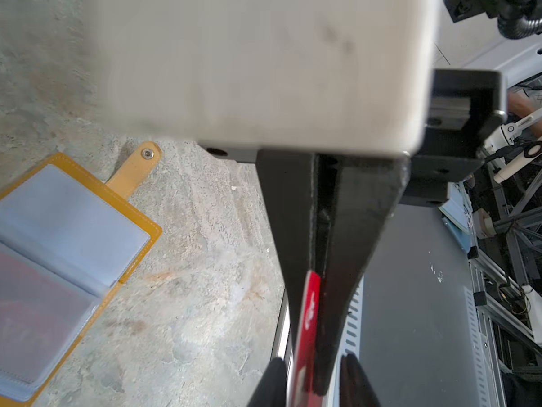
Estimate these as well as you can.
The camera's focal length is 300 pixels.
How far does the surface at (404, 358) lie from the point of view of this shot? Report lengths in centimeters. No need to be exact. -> 45 cm
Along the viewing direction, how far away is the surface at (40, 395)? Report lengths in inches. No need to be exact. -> 9 in
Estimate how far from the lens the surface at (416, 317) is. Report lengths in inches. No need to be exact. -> 20 in
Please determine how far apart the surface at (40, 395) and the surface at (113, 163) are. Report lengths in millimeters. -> 179 mm
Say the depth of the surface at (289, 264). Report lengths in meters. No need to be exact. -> 0.10 m
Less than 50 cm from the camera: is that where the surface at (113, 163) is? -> Yes
